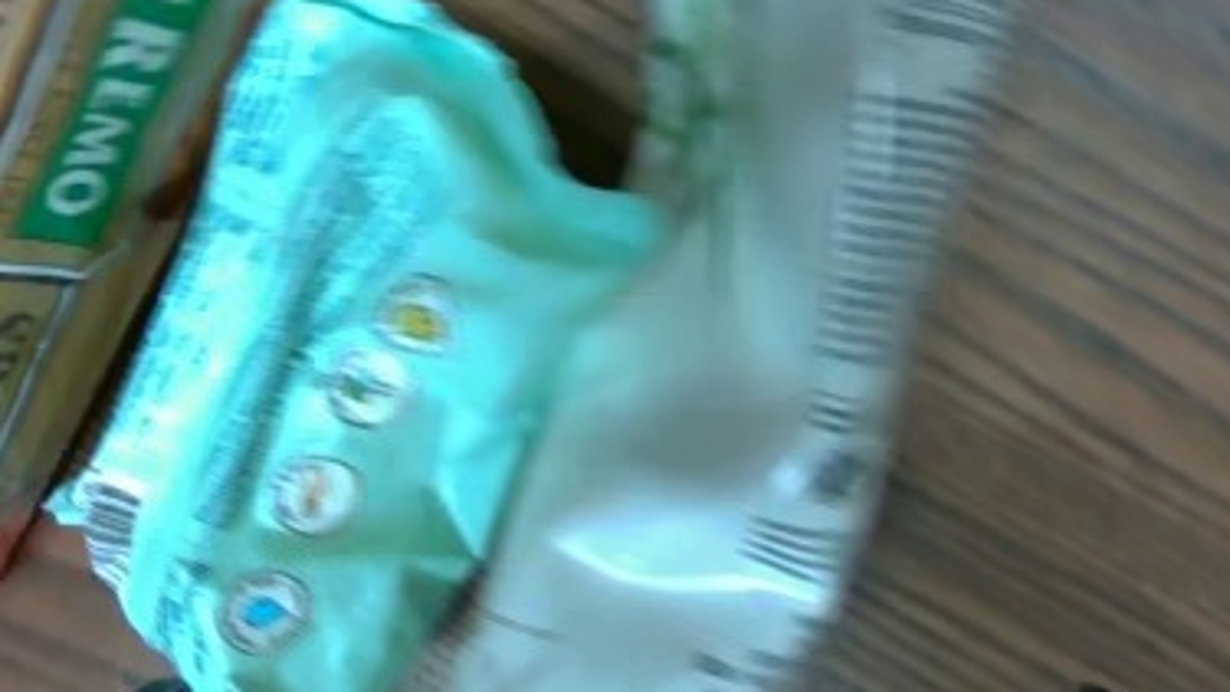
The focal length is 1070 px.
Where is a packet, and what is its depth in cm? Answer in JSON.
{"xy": [401, 264], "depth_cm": 14.7}
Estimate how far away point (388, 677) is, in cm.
16.6
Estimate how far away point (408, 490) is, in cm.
15.4
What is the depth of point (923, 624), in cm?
17.3
